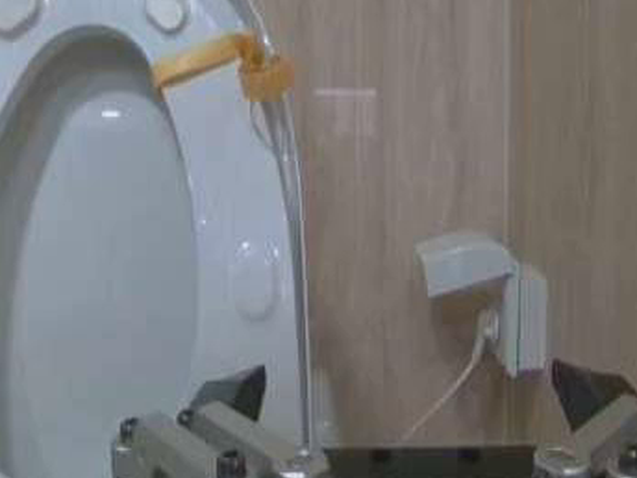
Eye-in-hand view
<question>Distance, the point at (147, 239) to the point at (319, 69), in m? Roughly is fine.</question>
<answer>~0.35 m.</answer>
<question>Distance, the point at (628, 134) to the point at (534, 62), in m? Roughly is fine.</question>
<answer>~0.27 m.</answer>
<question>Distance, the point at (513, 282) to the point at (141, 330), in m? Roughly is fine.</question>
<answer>~0.43 m.</answer>
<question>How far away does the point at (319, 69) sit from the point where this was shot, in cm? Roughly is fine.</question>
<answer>~83 cm.</answer>
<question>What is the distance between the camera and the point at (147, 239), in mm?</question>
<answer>~570 mm.</answer>
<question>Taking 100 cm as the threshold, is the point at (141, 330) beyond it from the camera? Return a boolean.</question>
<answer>False</answer>
